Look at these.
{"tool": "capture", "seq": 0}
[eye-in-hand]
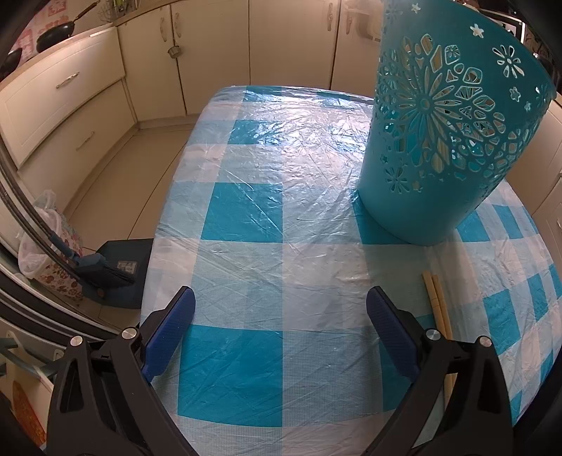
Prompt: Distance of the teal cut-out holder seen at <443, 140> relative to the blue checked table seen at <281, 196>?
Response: 12.0 cm

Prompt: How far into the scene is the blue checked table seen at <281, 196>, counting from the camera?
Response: 16.5 cm

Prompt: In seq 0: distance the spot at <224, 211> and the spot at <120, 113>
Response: 124.7 cm

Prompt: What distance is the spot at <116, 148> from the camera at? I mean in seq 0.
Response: 90.5 cm

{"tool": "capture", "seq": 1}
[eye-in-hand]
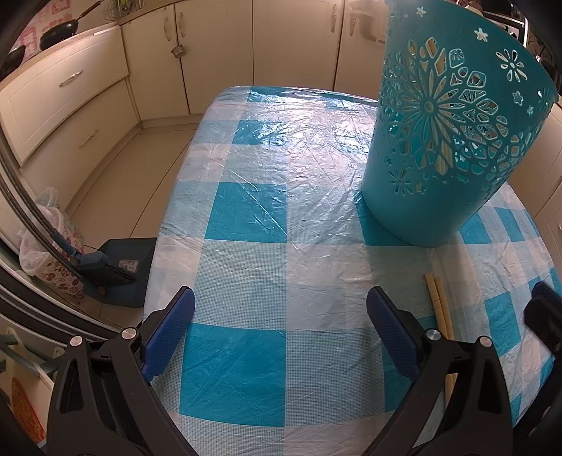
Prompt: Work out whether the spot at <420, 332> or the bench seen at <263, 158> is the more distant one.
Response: the bench seen at <263, 158>

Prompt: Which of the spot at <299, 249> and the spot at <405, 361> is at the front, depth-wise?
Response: the spot at <405, 361>

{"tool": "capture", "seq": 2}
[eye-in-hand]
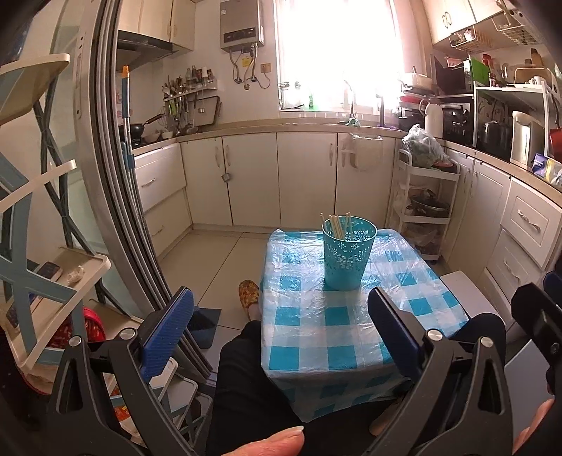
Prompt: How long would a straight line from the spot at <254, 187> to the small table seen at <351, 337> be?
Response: 119.6 cm

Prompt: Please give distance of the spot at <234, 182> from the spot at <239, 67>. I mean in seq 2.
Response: 106.3 cm

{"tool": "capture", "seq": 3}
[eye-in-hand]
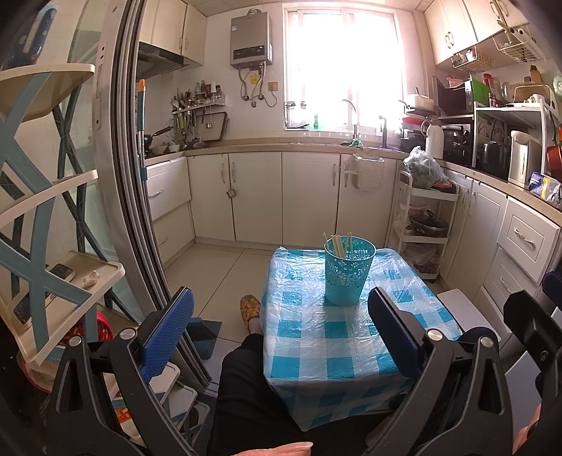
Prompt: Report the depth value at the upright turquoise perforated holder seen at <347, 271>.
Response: 48.1 cm

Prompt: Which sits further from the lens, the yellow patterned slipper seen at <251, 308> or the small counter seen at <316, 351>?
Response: the yellow patterned slipper

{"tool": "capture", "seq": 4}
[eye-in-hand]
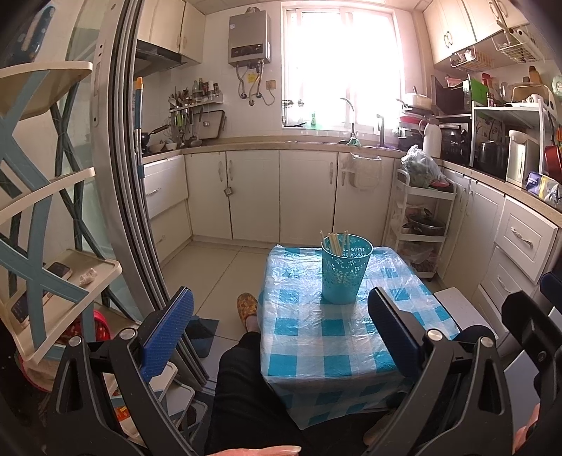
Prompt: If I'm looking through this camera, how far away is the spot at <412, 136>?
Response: 136.5 cm

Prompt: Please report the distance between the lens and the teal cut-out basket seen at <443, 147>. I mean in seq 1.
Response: 8.1 cm

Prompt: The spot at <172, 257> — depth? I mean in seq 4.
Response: 147.5 cm

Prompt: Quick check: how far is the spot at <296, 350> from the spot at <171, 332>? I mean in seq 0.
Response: 6.4 cm

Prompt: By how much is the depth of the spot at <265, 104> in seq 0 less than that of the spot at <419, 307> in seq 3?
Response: 22.4 cm

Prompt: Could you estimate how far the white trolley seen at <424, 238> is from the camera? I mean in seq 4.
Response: 106.4 cm

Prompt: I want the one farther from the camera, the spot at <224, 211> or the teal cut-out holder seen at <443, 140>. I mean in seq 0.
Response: the spot at <224, 211>

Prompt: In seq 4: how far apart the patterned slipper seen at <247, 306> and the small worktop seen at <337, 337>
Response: 58.0 cm

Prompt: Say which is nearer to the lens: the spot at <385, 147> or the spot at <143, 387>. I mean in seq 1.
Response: the spot at <143, 387>

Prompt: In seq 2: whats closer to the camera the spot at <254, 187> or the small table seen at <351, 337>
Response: the small table seen at <351, 337>

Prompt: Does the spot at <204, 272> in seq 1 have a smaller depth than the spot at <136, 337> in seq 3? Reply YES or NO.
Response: NO

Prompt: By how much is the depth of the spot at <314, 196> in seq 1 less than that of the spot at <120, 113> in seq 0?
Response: 65.9 cm

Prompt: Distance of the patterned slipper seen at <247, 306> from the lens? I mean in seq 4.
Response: 93.4 cm

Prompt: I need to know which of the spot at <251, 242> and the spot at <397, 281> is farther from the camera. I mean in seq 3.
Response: the spot at <251, 242>

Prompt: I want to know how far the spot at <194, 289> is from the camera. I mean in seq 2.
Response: 111.6 cm

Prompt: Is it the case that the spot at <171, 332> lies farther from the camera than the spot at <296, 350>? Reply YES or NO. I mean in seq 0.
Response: NO

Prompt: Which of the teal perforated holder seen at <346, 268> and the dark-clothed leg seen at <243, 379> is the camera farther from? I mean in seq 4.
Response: the teal perforated holder

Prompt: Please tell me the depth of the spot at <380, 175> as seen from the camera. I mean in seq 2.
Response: 121.5 cm

